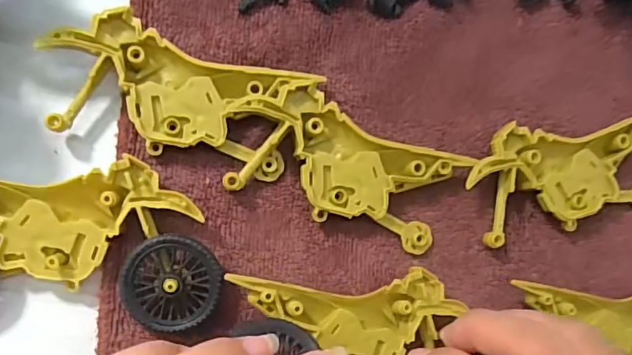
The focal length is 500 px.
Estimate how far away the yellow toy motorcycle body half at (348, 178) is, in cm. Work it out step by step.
Endpoints: (229, 103), (443, 180)
Actual size: about 9.5 cm
Size in pixels = sqrt((443 - 229)^2 + (180 - 103)^2) = 227 px
Distance = focal length * actual size / size in pixels = 500 * 9.5 / 227 = 20.9 cm
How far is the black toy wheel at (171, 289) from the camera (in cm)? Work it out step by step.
Endpoints: (118, 280), (223, 280)
Actual size: about 4.1 cm
Size in pixels = 223 - 118 = 105 px
Distance = focal length * actual size / size in pixels = 500 * 4.1 / 105 = 19.5 cm
